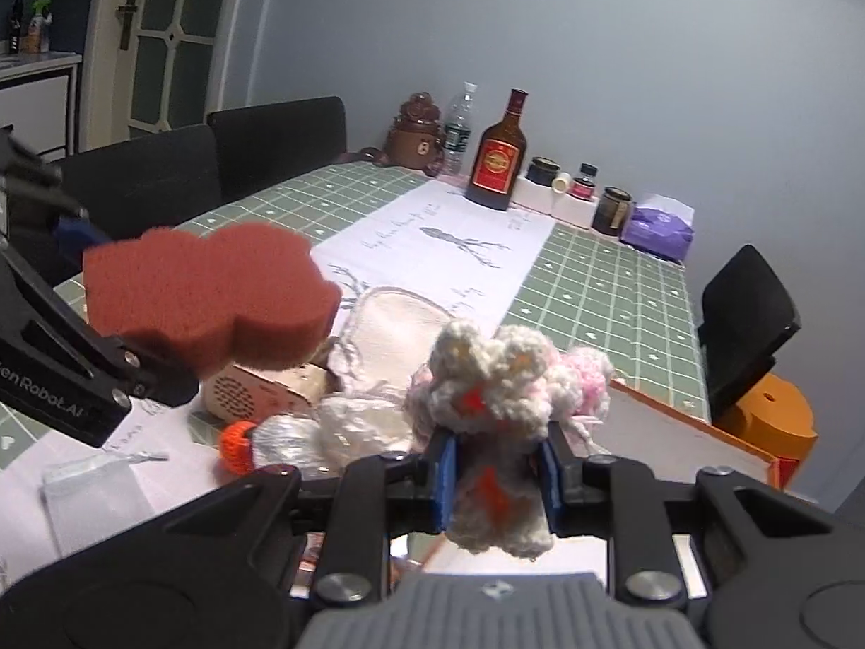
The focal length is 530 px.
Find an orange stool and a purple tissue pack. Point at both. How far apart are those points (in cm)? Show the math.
Orange stool: pixel (773, 417), depth ≈ 99.9 cm
Purple tissue pack: pixel (655, 232), depth ≈ 110.3 cm
Gap in the image plane ≈ 46.5 cm
Depth gap = 110.3 − 99.9 = 10.4 cm
Distance = √(gap in the image plane² + depth gap²) = √(46.5² + 10.4²) = 47.6 cm
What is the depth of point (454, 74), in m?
1.154
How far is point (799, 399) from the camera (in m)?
1.093
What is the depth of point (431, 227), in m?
0.915
